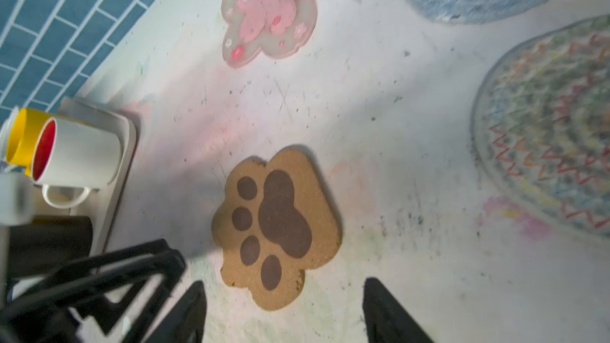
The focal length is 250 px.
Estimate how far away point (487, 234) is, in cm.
13.6
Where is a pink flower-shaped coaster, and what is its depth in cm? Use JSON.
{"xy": [269, 8], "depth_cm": 27.3}
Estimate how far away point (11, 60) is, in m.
0.522
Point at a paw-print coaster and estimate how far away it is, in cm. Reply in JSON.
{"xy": [276, 230], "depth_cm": 21.1}
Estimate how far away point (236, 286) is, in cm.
22.4
